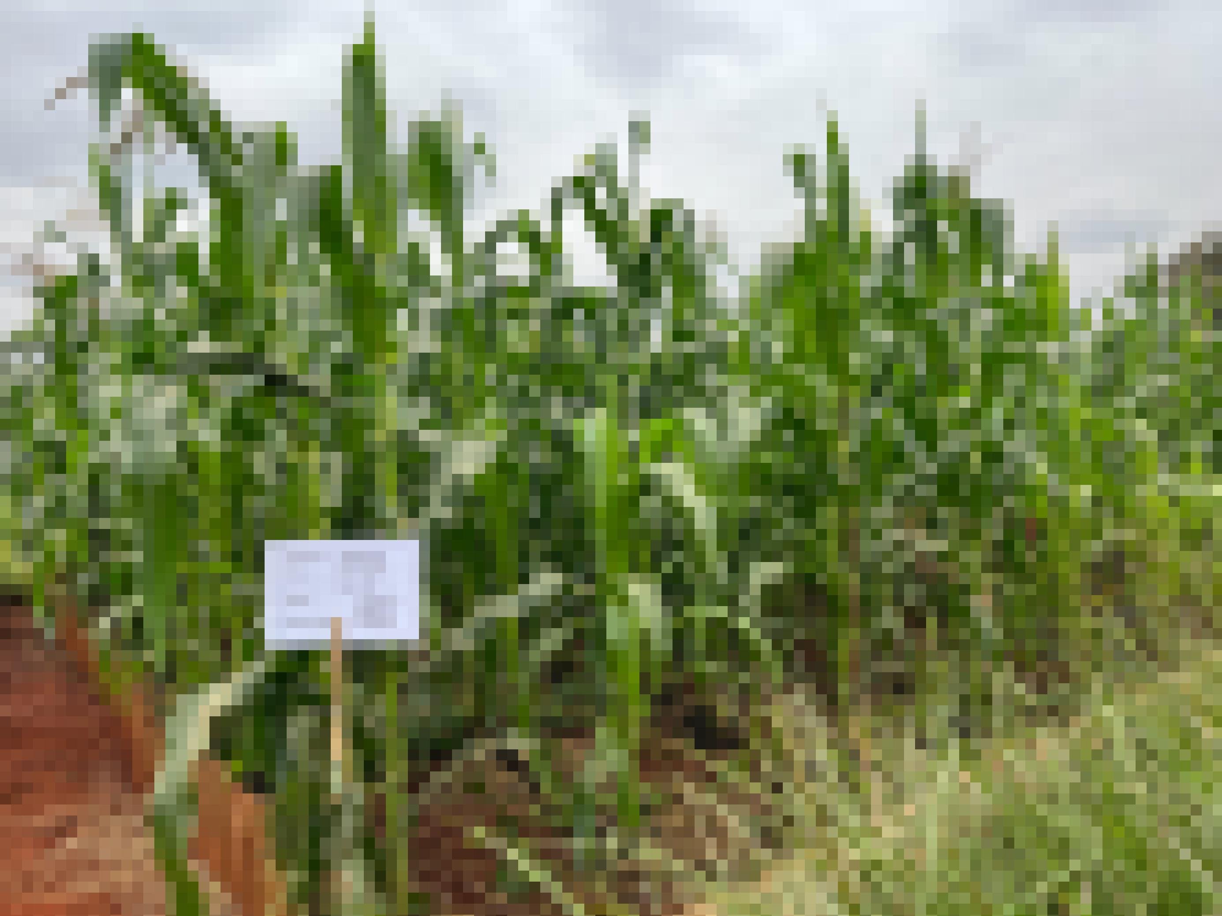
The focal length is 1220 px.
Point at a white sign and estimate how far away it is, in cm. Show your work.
Location: (341, 593)
Opposite edges: (264, 595), (419, 590)
Apparent size = √((419 − 264)² + (595 − 590)²) = 155 px
True size ≈ 29.7 cm
Depth = focal length × true size ÷ apparent size = 1220 × 29.7 ÷ 155 = 233.8 cm
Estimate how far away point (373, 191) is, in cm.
233.1
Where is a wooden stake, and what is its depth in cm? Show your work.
Location: (338, 696)
Opposite edges: (336, 617), (336, 791)
Apparent size = 791 − 617 = 174 px
True size ≈ 32.6 cm
Depth = focal length × true size ÷ apparent size = 1220 × 32.6 ÷ 174 = 228.6 cm
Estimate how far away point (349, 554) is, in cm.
234.1
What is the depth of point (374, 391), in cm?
244.0
